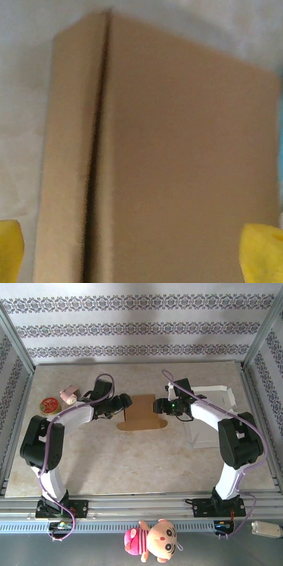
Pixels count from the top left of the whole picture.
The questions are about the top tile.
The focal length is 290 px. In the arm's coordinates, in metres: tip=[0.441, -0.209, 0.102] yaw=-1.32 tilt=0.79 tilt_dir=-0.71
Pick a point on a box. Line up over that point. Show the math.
Box: at (177, 174)
Spot straight below the gripper: (86, 214)
Offset right in the picture ≈ 0.044 m
Offset up in the picture ≈ 0.014 m
Picture right, in the arm's axes = (cos(yaw), sin(yaw)) = (cos(-1.32), sin(-1.32)) = (0.248, -0.969)
Picture up, in the arm's axes = (-sin(yaw), cos(yaw)) = (0.969, 0.248)
Move = offset right × picture right + offset up × picture up = 0.044 × (0.248, -0.969) + 0.014 × (0.969, 0.248) = (0.024, -0.039) m
Goal = tip + move = (0.441, -0.209) + (0.024, -0.039) = (0.465, -0.248) m
Distance to move = √(0.024² + (-0.039)²) = 0.046 m
Lined up to begin with (within 0.02 m)? 0.046 ≥ 0.02, so no
